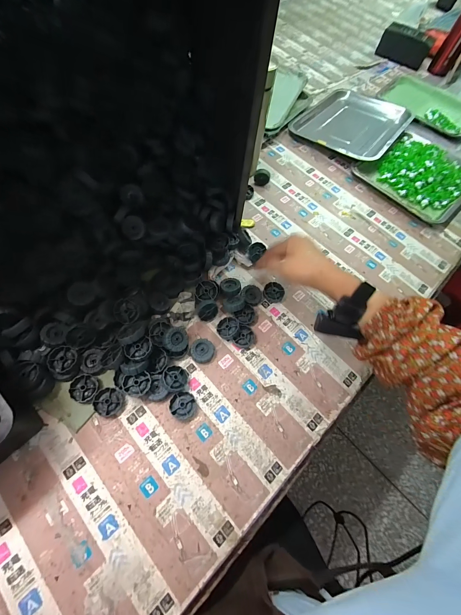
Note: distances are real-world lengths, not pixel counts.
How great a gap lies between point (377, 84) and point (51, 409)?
4.219 ft

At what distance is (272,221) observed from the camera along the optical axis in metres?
0.579

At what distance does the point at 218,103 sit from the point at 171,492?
1.946 ft

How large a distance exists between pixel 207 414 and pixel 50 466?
21.5cm

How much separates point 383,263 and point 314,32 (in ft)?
3.643

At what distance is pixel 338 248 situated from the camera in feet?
1.833

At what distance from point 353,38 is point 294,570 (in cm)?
162.2

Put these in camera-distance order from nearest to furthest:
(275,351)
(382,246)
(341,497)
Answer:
(275,351)
(382,246)
(341,497)

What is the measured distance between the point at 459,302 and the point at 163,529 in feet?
3.487

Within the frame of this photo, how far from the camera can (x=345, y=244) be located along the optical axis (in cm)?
56.5

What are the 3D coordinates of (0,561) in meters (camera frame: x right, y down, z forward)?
(-0.267, 0.294, 0.302)

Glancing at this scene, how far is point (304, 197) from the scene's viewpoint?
0.621m

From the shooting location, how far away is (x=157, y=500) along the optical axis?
340 millimetres

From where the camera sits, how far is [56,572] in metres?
0.302

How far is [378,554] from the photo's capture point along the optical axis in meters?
0.888

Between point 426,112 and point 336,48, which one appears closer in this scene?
point 426,112

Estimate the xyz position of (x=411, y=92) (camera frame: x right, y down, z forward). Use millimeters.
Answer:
(598, -712, 862)

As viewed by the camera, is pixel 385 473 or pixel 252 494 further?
pixel 385 473

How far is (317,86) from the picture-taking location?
0.848 metres

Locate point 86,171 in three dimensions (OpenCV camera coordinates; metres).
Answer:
(-0.202, -0.191, 0.366)

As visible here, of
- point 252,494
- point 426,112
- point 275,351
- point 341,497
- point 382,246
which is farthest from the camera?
point 341,497

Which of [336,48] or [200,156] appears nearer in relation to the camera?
[200,156]

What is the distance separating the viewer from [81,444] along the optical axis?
359 mm
